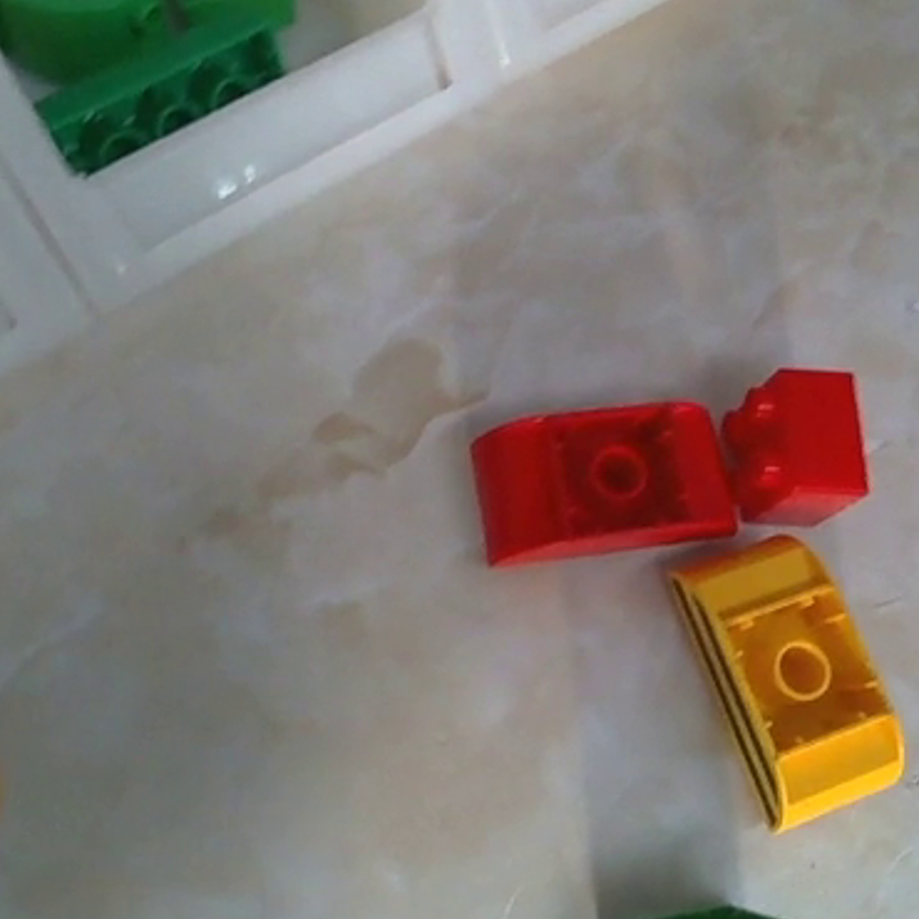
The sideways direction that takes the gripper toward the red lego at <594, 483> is right.
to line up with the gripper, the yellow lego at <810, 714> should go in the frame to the left.
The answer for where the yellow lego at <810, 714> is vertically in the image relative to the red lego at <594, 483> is down.
